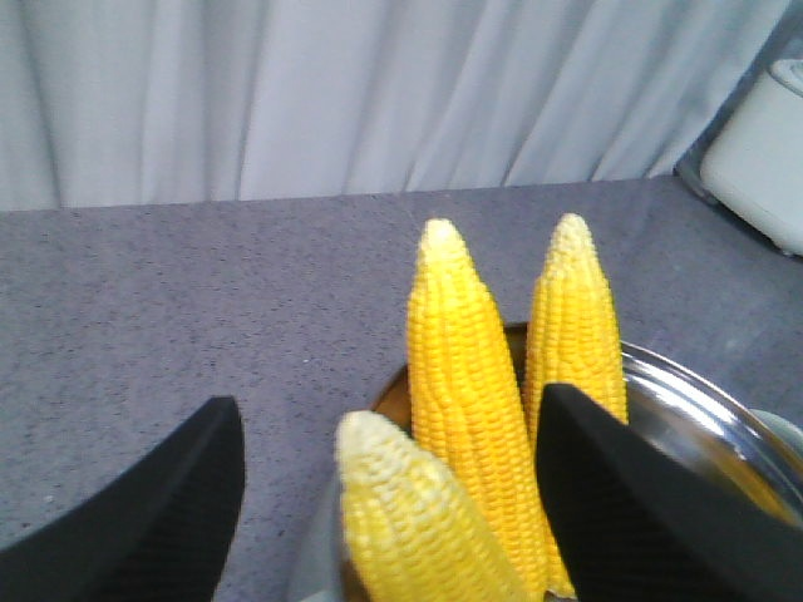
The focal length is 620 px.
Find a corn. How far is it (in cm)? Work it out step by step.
Position in the image: (464, 389)
Endpoints: (413, 423), (519, 400)
Span in pixels = √((519 - 413)² + (423 - 400)²) = 108 px
True span ≈ 4.7 cm
Distance = focal length × true span / span in pixels = 620 × 4.7 / 108 = 27.0 cm
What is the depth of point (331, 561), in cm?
22.5
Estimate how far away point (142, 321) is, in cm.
45.4
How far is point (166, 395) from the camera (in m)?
0.41
